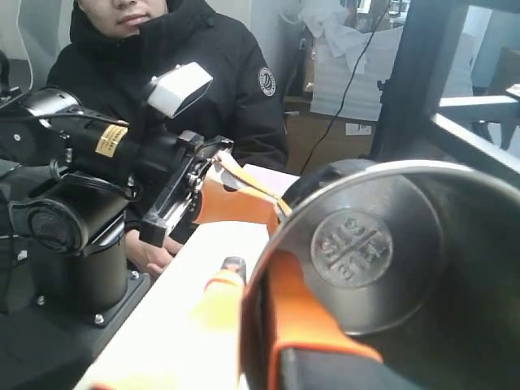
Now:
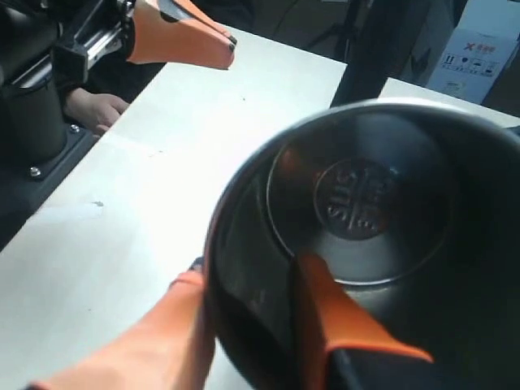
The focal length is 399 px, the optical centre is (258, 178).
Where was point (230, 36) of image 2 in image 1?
[277, 197]
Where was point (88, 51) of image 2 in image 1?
[167, 222]
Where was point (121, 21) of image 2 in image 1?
[191, 193]
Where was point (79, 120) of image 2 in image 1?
[133, 261]
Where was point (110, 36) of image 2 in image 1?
[183, 207]
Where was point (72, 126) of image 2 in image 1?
[133, 273]
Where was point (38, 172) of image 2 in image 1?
[102, 319]
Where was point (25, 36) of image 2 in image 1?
[106, 203]
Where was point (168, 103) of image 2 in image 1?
[215, 244]
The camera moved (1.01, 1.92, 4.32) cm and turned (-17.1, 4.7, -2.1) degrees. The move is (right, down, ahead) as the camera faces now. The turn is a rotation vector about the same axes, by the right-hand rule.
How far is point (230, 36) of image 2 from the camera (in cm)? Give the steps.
Match in image 1: (277, 197)
Lens distortion: small
Without the rotation = (277, 197) rotated by (17.1, -4.7, 2.1) degrees = (246, 76)
Disparity in y = 76 - 36 = 40 px
Pixels from centre = 76 - 178 = -102 px
Depth = (focal length · move down - pixels from centre · move ahead) / disparity = (399 · 1.92 - (-102) · 4.32) / 40 = (766.08 - (-440.64)) / 40 = 1206.72 / 40 = 30.2 cm
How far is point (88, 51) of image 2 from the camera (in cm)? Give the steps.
Match in image 1: (167, 222)
Lens distortion: small
Without the rotation = (167, 222) rotated by (17.1, -4.7, 2.1) degrees = (131, 97)
Disparity in y = 97 - 51 = 46 px
Pixels from centre = 97 - 178 = -81 px
Depth = (focal length · move down - pixels from centre · move ahead) / disparity = (399 · 1.92 - (-81) · 4.32) / 46 = (766.08 - (-349.92)) / 46 = 1116 / 46 = 24.3 cm
